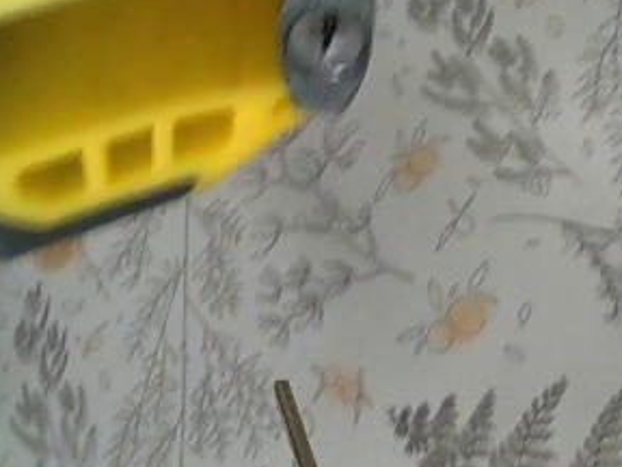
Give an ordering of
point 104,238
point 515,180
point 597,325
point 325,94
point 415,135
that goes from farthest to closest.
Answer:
point 104,238 > point 415,135 > point 515,180 > point 597,325 > point 325,94

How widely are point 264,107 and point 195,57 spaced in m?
0.013

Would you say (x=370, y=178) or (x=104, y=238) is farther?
(x=104, y=238)

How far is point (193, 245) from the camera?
0.319 m

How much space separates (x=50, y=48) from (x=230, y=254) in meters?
0.182

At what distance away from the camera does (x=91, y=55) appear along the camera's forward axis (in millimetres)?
130

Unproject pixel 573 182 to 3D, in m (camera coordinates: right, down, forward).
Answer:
(0.079, -0.015, 0.253)

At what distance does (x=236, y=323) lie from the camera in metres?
0.295

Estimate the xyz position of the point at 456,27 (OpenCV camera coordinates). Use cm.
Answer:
(5.1, -7.2, 29.7)

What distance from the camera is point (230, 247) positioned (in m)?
0.309

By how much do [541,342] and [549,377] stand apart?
0.035 ft

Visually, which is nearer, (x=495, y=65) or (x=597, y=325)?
(x=597, y=325)

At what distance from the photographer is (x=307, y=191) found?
30.1cm

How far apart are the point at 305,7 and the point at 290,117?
0.094 feet

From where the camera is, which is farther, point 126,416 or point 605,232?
point 126,416

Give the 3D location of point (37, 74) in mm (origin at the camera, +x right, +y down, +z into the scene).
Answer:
(-40, -23, 127)

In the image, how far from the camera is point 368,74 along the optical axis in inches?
12.13

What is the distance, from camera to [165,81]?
127 millimetres

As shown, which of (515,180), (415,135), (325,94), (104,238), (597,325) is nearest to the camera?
(325,94)

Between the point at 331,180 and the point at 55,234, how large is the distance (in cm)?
16.7

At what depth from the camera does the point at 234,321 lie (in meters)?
0.296

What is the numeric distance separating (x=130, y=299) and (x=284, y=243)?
68mm

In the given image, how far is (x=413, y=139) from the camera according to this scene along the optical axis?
0.943ft
